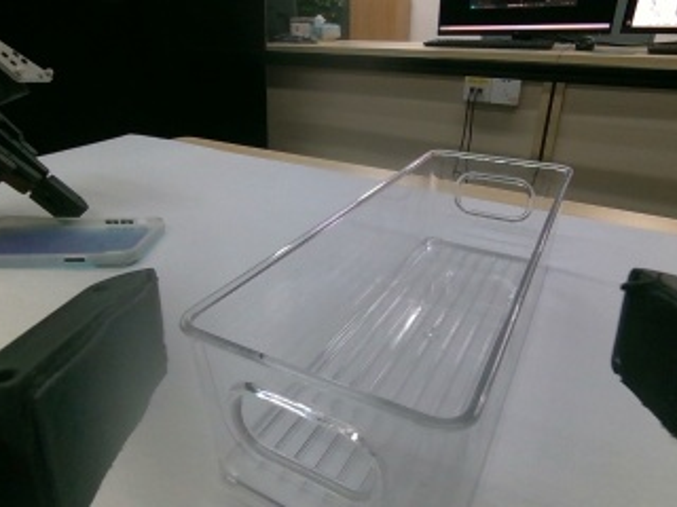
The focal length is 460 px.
Query: which one closer to camera, the case at 58,241 or the spot at pixel 377,222? Reply in plain English.
Result: The spot at pixel 377,222 is closer to the camera.
Query: which one closer to camera, the bin at 396,317 or the spot at pixel 468,224? Reply in plain English.
Result: The bin at 396,317 is closer to the camera.
Query: which one closer to camera, the spot at pixel 17,425 or the spot at pixel 551,301? Reply in plain English.
Result: The spot at pixel 17,425 is closer to the camera.
Query: which one closer to camera, the spot at pixel 477,125 or the spot at pixel 273,106? Reply in plain English.
Result: The spot at pixel 477,125 is closer to the camera.
Query: What distance is the spot at pixel 521,39 from the camera at? Reply in plain English.
Result: 64.8 inches.
